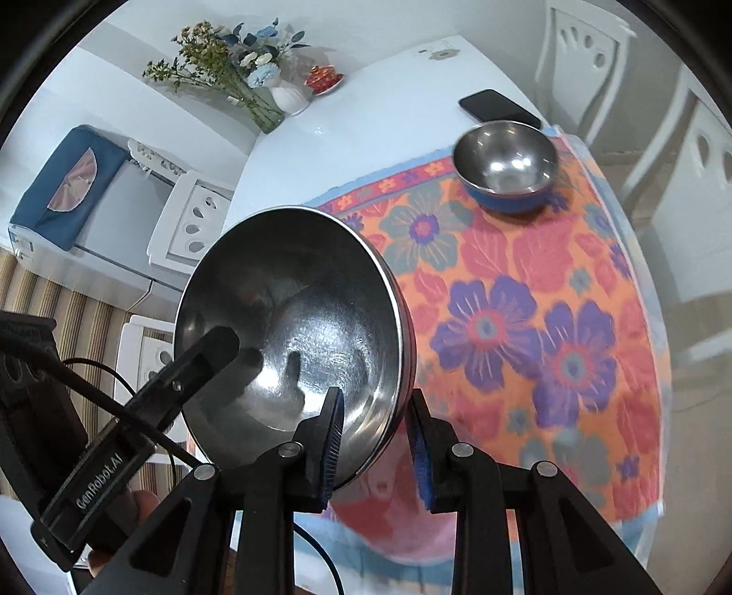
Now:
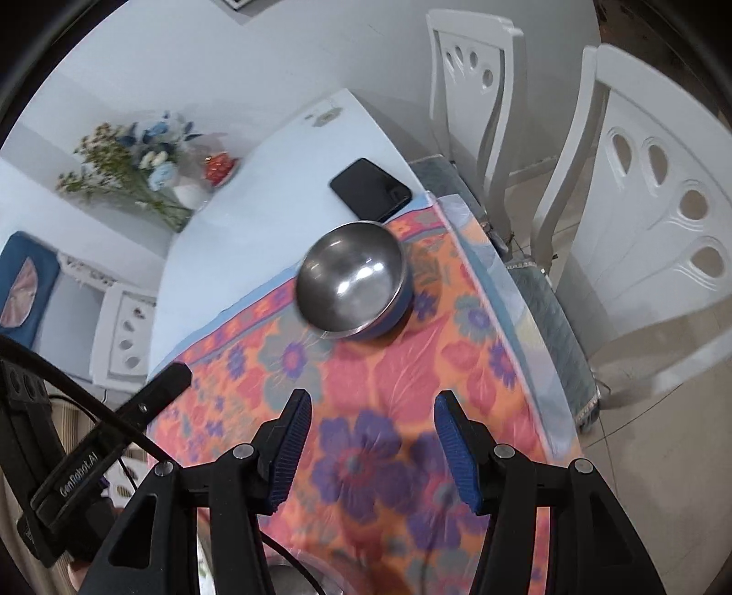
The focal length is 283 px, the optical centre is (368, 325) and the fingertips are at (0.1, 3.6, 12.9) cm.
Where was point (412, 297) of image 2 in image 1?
[548, 194]
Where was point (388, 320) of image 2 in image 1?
[532, 200]
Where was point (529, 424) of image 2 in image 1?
[639, 312]
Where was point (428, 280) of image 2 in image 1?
[561, 185]
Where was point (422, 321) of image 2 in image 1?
[557, 213]
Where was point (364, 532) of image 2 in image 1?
[484, 402]
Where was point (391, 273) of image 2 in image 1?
[540, 166]
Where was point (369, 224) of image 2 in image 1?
[526, 126]
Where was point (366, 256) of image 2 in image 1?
[517, 149]
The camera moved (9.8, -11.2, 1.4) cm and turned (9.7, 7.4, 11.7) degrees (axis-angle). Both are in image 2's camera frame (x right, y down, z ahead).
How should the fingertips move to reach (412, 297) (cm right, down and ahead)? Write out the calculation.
Same point in image 1: (548, 194)
Lens distortion: too large to triangulate
Depth by eye ≈ 28.8 cm
Right of the camera = (x − centre x) × depth / focal length = (412 − 368) × 28.8 / 283 = 4.5 cm
Down from the camera = (y − centre y) × depth / focal length = (297 − 325) × 28.8 / 283 = -2.8 cm
From the fingertips = (right, down, depth) − fingertips = (4.5, -2.8, 28.8) − (0.1, 3.6, 12.9) = (4.4, -6.4, 15.9) cm
Is that point where the fingertips would close? no
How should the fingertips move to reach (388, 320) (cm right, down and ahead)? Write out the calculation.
Same point in image 1: (532, 200)
Lens distortion: too large to triangulate
Depth by eye ≈ 24.5 cm
Right of the camera = (x − centre x) × depth / focal length = (388 − 368) × 24.5 / 283 = 1.7 cm
Down from the camera = (y − centre y) × depth / focal length = (320 − 325) × 24.5 / 283 = -0.4 cm
From the fingertips = (right, down, depth) − fingertips = (1.7, -0.4, 24.5) − (0.1, 3.6, 12.9) = (1.6, -4.0, 11.6) cm
Is that point where the fingertips would close? no
